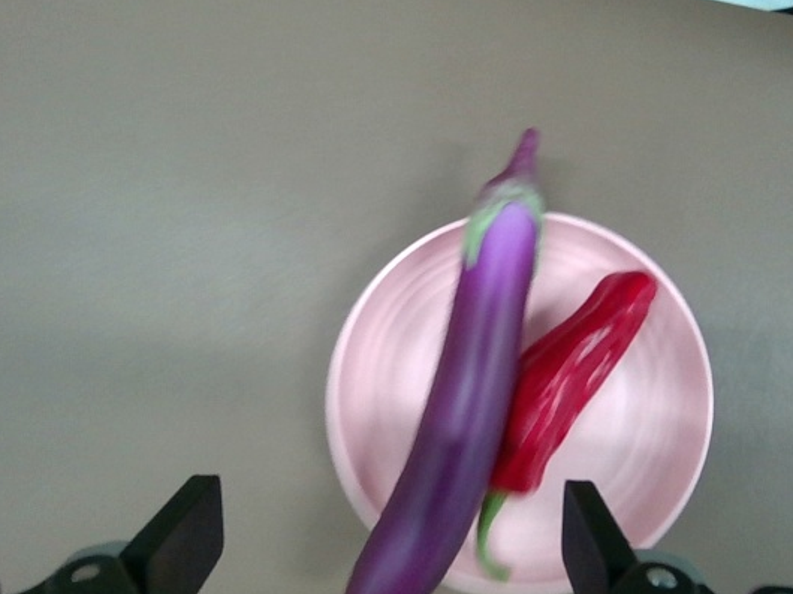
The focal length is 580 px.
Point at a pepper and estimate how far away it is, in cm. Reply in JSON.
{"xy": [566, 365], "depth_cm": 28.7}
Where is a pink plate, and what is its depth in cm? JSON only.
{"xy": [639, 440], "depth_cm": 31.4}
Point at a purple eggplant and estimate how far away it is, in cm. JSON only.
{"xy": [419, 533], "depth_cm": 26.4}
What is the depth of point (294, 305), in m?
0.327
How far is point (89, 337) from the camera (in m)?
0.326
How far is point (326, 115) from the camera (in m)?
0.329
